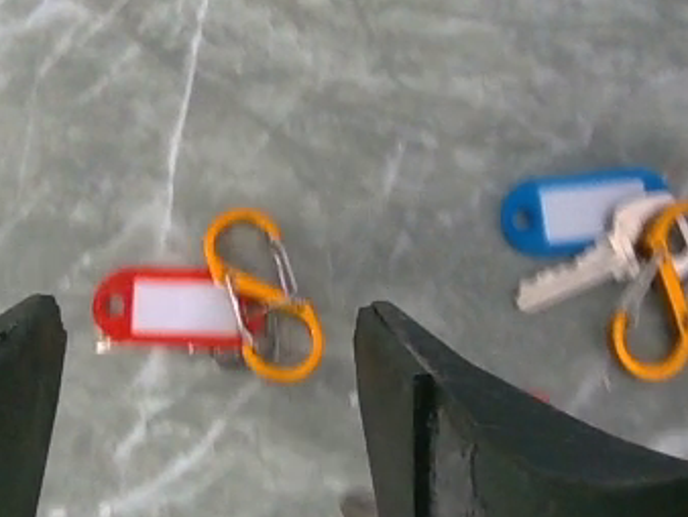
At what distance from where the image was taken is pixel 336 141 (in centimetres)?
23.8

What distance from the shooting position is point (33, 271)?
0.224 m

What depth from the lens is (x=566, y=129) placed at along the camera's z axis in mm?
243

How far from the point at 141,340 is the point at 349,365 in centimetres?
5.8

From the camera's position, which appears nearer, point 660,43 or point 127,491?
point 127,491

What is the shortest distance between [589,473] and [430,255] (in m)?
0.167

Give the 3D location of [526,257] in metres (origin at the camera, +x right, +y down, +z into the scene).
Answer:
(0.051, -0.001, 0.235)

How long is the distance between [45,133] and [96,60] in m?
0.028

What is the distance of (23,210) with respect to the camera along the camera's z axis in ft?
0.746

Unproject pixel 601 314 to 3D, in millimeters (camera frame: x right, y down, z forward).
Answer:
(70, 15, 234)

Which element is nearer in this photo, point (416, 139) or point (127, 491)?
point (127, 491)

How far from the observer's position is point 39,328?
12.9 cm

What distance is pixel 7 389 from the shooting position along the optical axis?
109 mm

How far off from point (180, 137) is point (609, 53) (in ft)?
0.430

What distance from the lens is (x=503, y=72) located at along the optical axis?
9.64 inches

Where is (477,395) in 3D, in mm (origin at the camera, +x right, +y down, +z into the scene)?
(15, 16, 98)

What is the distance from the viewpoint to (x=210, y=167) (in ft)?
0.766

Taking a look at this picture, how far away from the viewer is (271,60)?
9.48 inches

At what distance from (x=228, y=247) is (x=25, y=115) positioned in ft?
0.248

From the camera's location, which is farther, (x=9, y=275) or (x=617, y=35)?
(x=617, y=35)

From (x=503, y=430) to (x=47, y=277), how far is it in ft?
0.567
